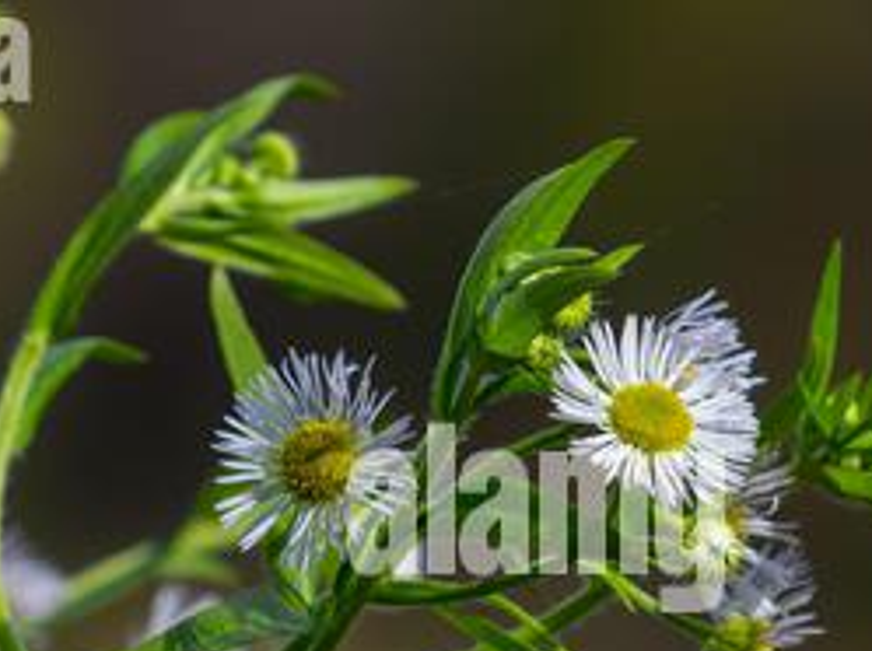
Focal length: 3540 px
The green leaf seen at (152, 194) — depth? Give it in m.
About 0.289 meters from the camera.
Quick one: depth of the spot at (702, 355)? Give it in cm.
The camera is 25.6 centimeters from the spot at (702, 355).
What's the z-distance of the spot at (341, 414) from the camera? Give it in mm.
Depth: 261 millimeters.
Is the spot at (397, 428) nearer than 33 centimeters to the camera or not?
Yes.
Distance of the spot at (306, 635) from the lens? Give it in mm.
Looks like 264 millimeters.
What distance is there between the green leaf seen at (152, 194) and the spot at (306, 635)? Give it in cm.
Around 4.6 centimeters.
